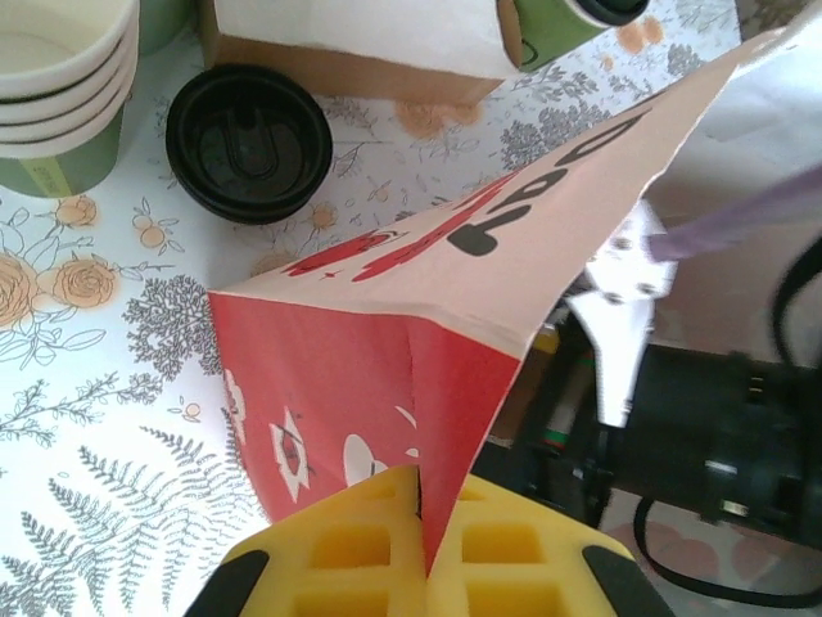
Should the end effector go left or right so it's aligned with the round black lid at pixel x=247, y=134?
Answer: left
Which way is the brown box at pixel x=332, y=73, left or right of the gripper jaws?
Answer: left
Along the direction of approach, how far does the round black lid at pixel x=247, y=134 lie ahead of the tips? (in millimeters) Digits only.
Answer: 245
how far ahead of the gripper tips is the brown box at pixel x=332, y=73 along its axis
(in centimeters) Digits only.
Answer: 28.3
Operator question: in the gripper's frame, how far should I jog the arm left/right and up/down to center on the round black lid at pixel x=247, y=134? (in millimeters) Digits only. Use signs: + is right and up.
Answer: -104, 36
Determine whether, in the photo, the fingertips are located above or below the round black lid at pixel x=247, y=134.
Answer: below
